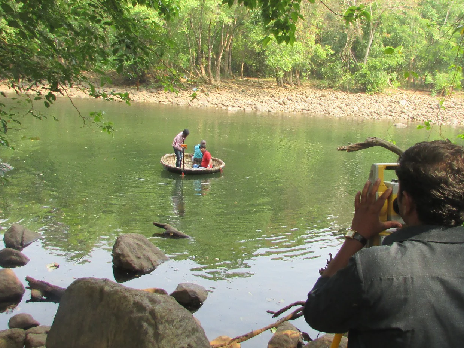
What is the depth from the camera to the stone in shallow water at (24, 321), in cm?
501.2
